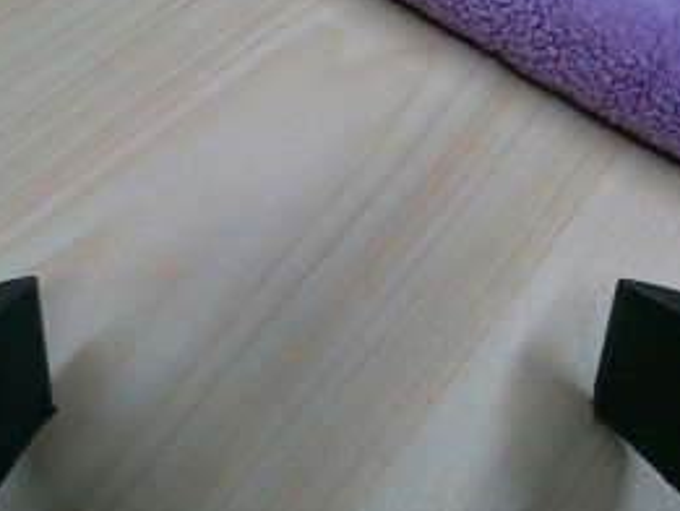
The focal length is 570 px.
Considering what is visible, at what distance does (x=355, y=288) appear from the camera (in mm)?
107

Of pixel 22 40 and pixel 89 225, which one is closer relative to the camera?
pixel 89 225

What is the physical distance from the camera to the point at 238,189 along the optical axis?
0.12 meters

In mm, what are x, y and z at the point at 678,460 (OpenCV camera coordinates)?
(43, 26, 77)

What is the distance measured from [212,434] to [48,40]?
0.10 m

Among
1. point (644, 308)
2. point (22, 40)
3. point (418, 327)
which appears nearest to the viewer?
point (644, 308)

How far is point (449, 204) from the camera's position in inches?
4.63

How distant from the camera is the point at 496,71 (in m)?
0.14

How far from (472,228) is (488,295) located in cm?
1.5

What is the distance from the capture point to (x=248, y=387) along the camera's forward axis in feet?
0.32

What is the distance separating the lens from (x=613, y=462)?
9.6 cm

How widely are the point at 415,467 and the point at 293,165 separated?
63 mm

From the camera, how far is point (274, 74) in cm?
13.0

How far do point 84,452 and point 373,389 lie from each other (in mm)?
49

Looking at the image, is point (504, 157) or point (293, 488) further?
point (504, 157)

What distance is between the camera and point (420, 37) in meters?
0.14

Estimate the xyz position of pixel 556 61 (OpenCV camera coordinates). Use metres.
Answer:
(0.047, -0.042, 0.130)

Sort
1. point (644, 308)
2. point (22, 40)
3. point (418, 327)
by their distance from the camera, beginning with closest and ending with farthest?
point (644, 308) → point (418, 327) → point (22, 40)

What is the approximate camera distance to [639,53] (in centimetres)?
12.4

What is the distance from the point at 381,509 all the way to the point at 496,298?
0.142 ft

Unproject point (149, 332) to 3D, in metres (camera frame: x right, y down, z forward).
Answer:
(-0.034, 0.014, 0.099)

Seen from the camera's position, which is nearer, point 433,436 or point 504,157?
point 433,436
